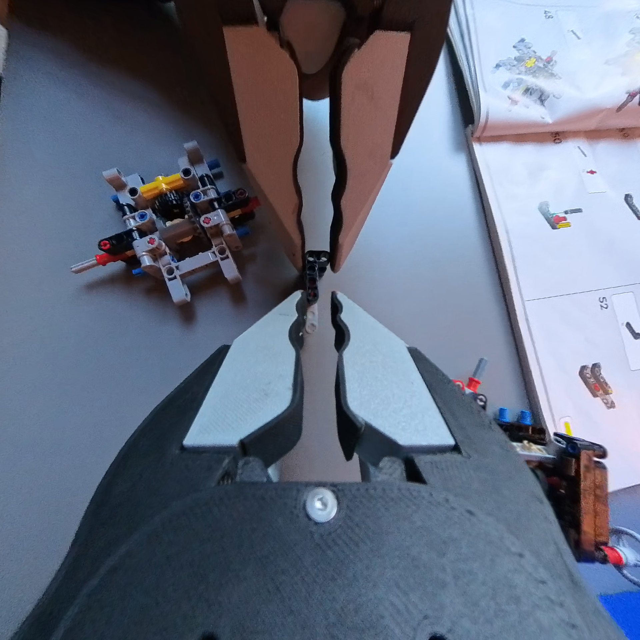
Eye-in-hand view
Tell me the distance from the viewpoint to pixel (517, 84). 204mm
please estimate depth for pixel (489, 169) 202mm
From where this photo was taken, how far away is pixel (260, 406)? 73mm
How far does the camera sit from pixel (614, 188)? 208mm
